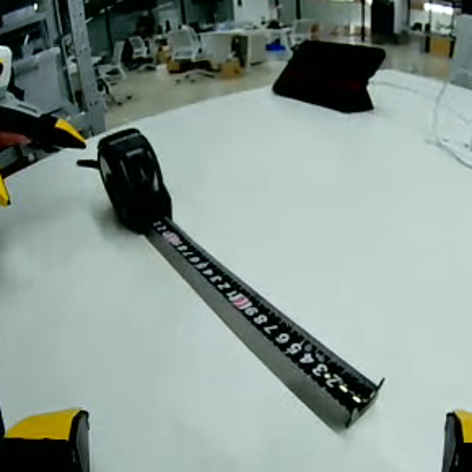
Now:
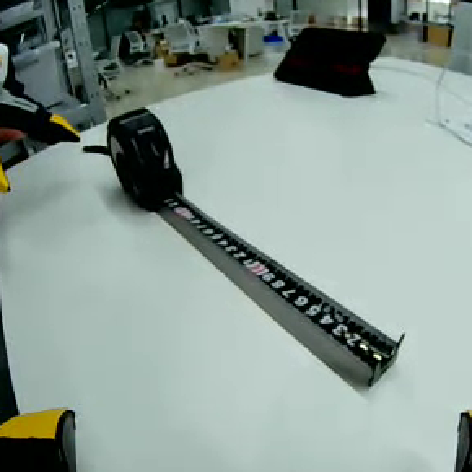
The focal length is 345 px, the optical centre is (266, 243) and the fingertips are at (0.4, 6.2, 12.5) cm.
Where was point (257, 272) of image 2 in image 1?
[240, 306]
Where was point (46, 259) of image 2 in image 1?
[38, 278]
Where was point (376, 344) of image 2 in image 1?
[355, 386]
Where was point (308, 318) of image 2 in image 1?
[288, 356]
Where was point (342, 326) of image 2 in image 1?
[322, 366]
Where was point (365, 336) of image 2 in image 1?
[345, 377]
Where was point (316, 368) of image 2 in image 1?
[295, 405]
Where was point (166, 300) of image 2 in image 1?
[150, 329]
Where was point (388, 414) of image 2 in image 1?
[366, 451]
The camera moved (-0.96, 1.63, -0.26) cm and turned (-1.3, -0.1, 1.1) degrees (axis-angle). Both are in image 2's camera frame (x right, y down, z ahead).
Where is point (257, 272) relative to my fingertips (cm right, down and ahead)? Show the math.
Same point in image 1: (240, 306)
Lens distortion: small
With the camera's turn undone = (240, 306) rotated by (1.3, 0.1, -1.1) degrees = (242, 298)
Shift in y = 298 − 272 = 26 px
Pixels from centre = 298 − 243 = 55 px
Depth = (focal length × move down − pixels from centre × move ahead) / shift = (345 × 1.63 − 55 × (-0.26)) / 26 = (562.35 − (-14.3)) / 26 = 576.65 / 26 = 22.2 cm
Right of the camera = (x − centre x) × depth / focal length = (257 − 266) × 22.2 / 345 = -0.6 cm
Down from the camera = (y − centre y) × depth / focal length = (272 − 243) × 22.2 / 345 = 1.9 cm
Offset = (right, down, depth) − fingertips = (-0.6, 1.9, 22.2) − (0.4, 6.2, 12.5) = (-1.0, -4.3, 9.7) cm
Would closing now pinch that exact spot? no
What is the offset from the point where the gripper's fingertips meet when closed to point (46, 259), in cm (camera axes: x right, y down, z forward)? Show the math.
Same point in image 1: (38, 278)
Lens distortion: too large to triangulate
Estimated depth ≈ 26.7 cm
Right of the camera ≈ -20.0 cm
Down from the camera ≈ 1.5 cm
Offset = (right, down, depth) − fingertips = (-20.0, 1.5, 26.7) − (0.4, 6.2, 12.5) = (-20.4, -4.7, 14.2) cm
Would closing now pinch that exact spot? no
